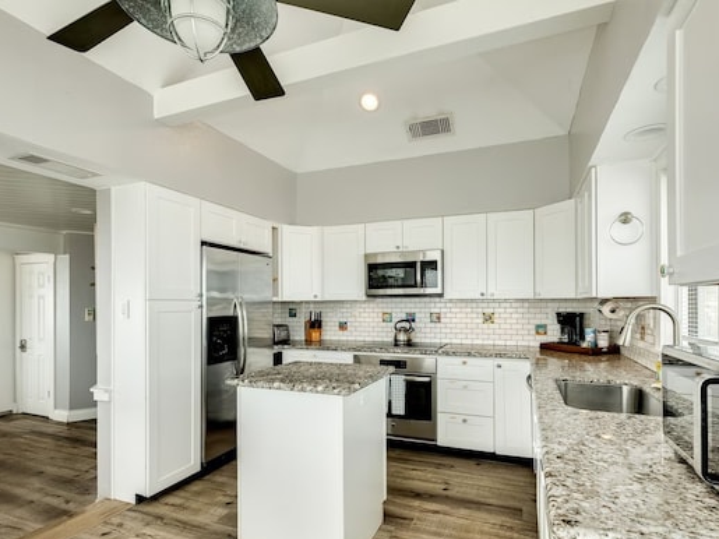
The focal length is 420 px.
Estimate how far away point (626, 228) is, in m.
2.43
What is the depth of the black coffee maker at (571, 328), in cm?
369.5
